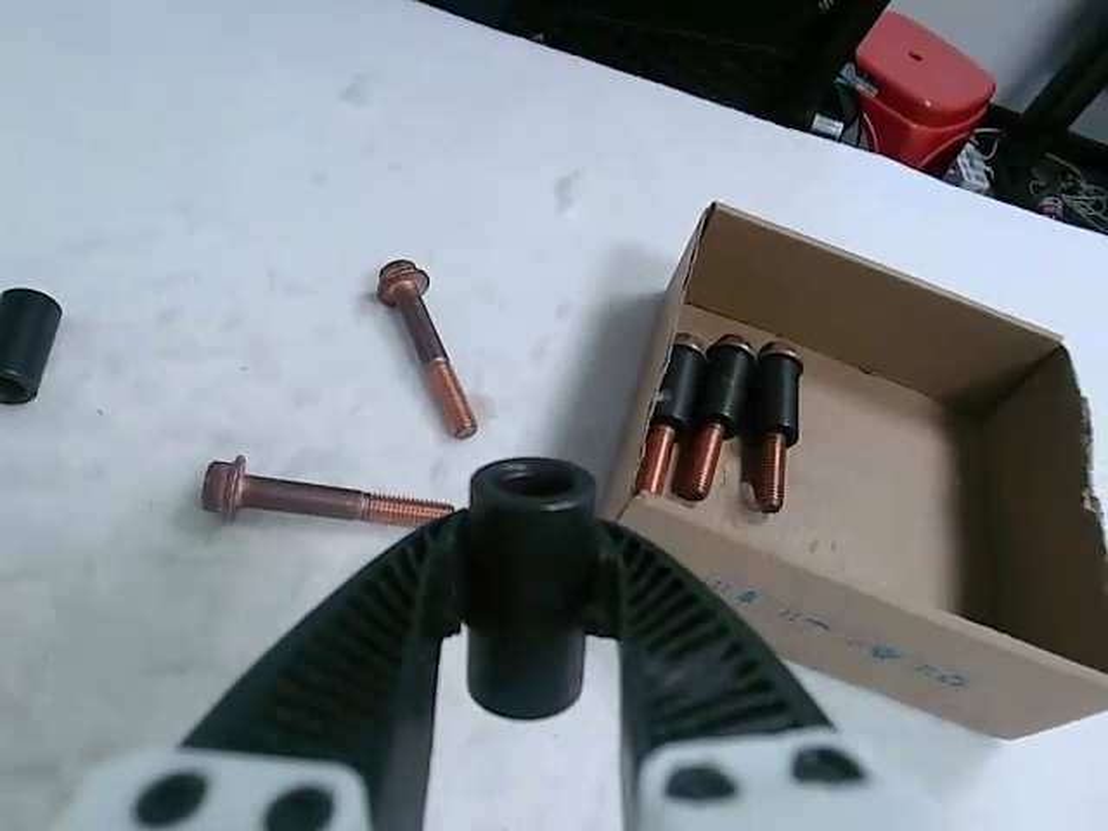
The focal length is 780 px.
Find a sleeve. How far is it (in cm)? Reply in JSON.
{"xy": [528, 579], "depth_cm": 11.3}
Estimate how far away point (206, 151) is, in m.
0.323
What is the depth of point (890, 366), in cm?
32.6
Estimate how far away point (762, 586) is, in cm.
22.4
